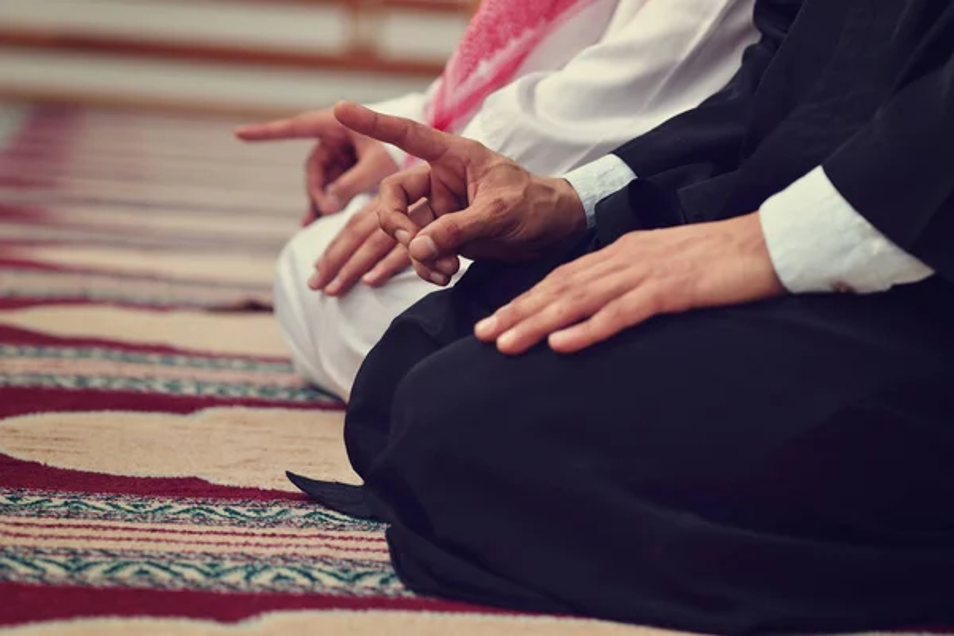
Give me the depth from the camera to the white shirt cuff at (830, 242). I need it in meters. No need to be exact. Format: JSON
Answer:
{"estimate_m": 1.2}
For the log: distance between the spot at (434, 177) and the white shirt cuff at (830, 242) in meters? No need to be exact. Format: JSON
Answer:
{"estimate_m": 0.3}
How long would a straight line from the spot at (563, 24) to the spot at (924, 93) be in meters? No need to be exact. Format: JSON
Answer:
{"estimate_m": 0.5}
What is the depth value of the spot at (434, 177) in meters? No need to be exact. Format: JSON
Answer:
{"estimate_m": 1.3}
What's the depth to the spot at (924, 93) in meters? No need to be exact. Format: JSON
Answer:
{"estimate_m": 1.2}
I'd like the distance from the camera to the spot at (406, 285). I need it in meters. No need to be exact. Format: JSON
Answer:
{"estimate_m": 1.5}
